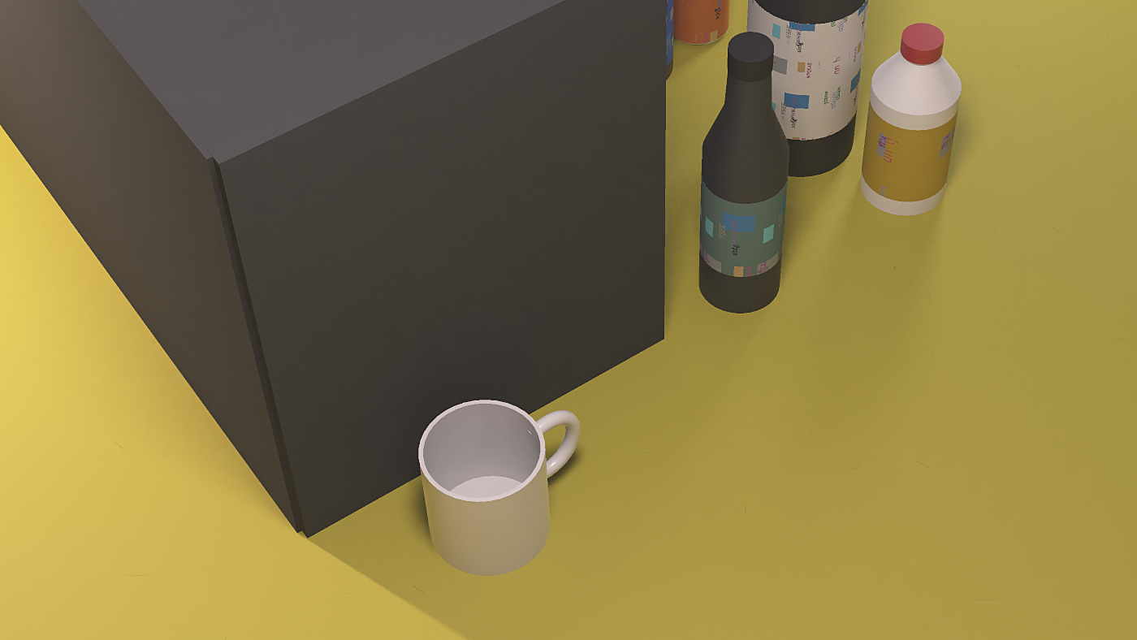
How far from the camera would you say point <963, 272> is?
4.8 feet.
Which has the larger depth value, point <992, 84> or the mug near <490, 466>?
Point <992, 84>.
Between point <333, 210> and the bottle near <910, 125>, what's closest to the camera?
Point <333, 210>.
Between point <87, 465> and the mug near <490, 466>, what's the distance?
0.9 feet.
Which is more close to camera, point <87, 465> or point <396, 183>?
Point <396, 183>.
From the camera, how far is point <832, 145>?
4.9 feet.
